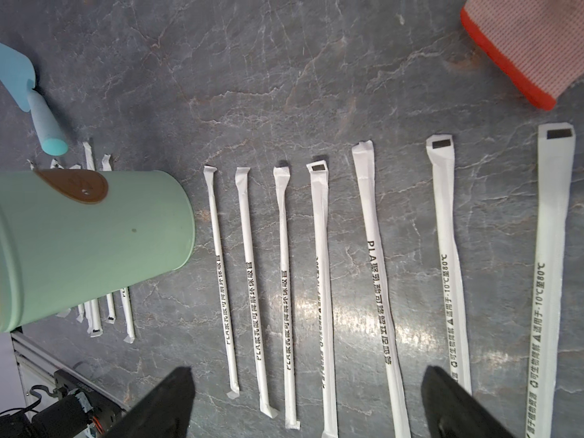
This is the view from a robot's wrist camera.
[request] how far left or right do the fingers have to go to be in line with the mint-green cup
Use centimeters. Use a full sentence.
[reply] Lining my fingers up with the mint-green cup takes a sideways move of 17.6 cm to the left.
[request] Quick one: depth of the mint-green cup (centimeters)? Use a full sentence.
[reply] The distance between the lens and the mint-green cup is 16.6 cm.
